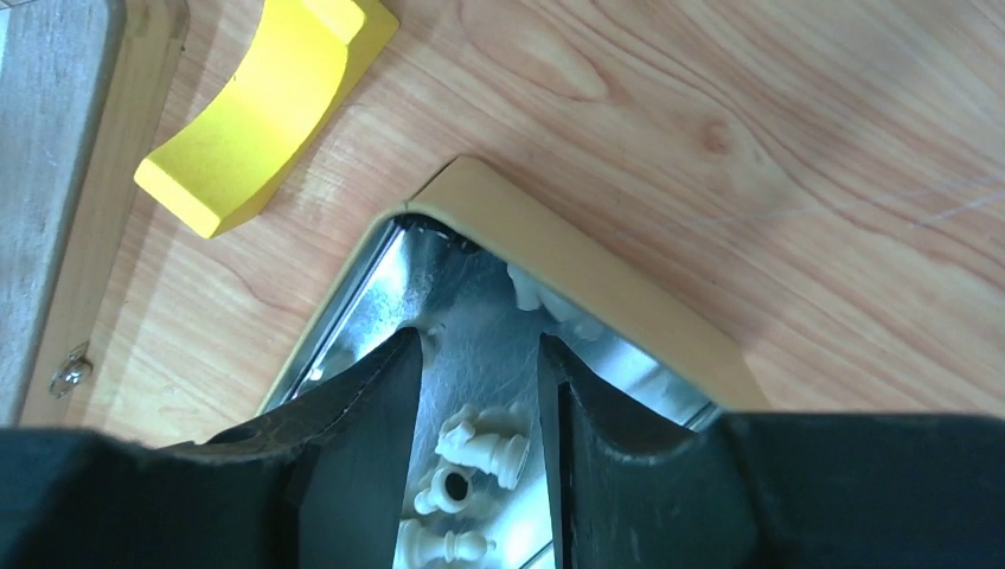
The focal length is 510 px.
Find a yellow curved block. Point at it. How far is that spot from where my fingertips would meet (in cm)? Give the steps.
Where the fingertips would meet: at (477, 343), depth ≈ 14.9 cm
Yellow curved block: at (215, 172), depth ≈ 13.6 cm
Ahead = object depth - fingertip depth = 13.6 - 14.9 = -1.3 cm
Right of the fingertips ≈ -7.0 cm
Down from the fingertips ≈ -4.7 cm
Distance = √(ahead² + right² + down²) = √((-1.3)² + (-7.0)² + (-4.7)²) = 8.5 cm
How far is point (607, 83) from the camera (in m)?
0.132
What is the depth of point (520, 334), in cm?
15.9
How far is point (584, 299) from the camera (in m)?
0.132
